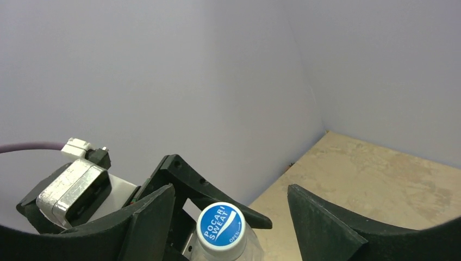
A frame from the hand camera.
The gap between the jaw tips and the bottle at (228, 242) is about 1.1 inches.
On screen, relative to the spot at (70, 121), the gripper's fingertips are lower.
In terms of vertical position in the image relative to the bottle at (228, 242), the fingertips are further up.
